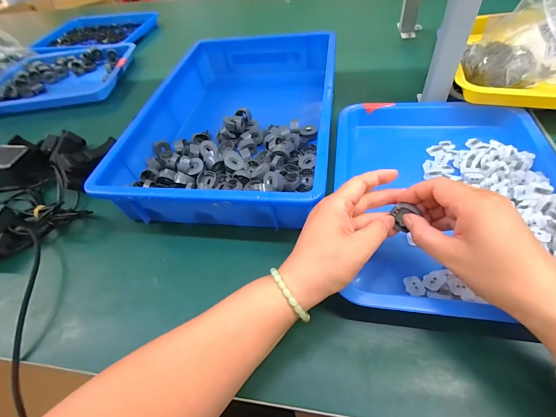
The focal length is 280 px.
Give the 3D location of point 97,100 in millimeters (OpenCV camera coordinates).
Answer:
(-401, -241, 638)

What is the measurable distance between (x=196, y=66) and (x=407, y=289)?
1.793 ft

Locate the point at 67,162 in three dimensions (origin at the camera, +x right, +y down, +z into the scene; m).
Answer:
(-0.315, -0.069, 0.432)

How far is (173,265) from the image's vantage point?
0.360 m

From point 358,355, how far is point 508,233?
160mm

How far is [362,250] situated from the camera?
238 mm

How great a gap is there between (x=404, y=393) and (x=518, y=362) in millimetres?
105

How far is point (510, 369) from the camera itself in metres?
0.243

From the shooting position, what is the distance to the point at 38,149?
1.551ft

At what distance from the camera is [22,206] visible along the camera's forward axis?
1.437 ft

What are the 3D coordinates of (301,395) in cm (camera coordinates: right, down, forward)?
(2.1, 16.4, 24.9)

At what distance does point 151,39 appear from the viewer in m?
0.843

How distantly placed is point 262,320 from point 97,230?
0.305 m

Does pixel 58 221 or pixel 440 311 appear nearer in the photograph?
pixel 440 311

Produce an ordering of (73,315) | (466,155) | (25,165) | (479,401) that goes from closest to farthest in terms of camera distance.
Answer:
(479,401) < (73,315) < (466,155) < (25,165)

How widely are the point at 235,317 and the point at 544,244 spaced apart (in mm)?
311

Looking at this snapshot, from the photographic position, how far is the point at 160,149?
44.2cm

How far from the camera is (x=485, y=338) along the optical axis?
10.42 inches

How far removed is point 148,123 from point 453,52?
1.520 feet

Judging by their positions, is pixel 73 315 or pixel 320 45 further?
pixel 320 45

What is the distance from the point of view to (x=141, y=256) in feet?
1.200

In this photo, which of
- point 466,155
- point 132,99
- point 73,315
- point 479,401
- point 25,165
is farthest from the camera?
point 132,99
